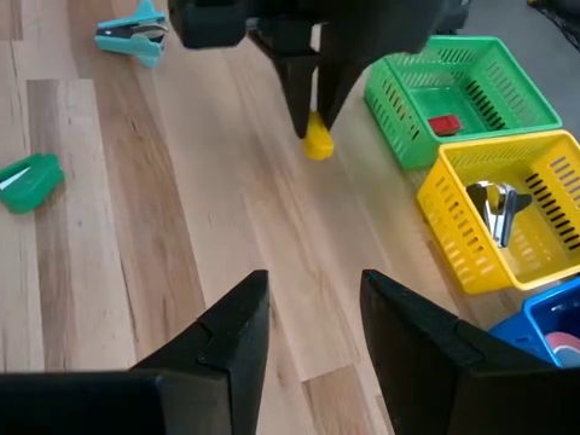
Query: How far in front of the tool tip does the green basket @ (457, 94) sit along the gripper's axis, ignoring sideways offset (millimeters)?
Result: around 334 mm
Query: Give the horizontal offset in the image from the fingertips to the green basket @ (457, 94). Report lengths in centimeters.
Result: right 17.3 cm
